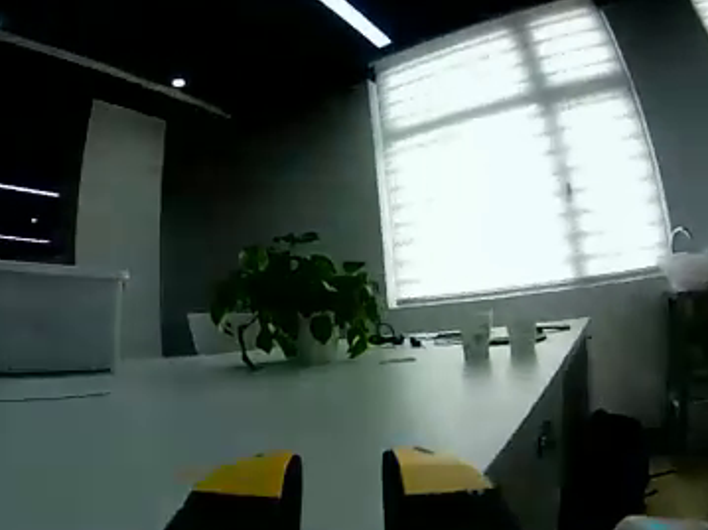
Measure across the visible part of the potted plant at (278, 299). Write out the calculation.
True span ≈ 40.1 cm
Endpoints: (212, 306), (375, 291)
Span in pixels = √((375 − 212)² + (306 − 291)²) = 164 px
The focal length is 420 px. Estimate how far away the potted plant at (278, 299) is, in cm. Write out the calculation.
Depth = focal length × true span / span in pixels = 420 × 40.1 / 164 = 102.7 cm
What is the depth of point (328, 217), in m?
3.034
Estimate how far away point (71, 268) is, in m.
0.768
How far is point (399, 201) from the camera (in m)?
2.743
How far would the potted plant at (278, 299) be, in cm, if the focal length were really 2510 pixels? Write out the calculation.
Depth = focal length × true span / span in pixels = 2510 × 40.1 / 164 = 613.7 cm
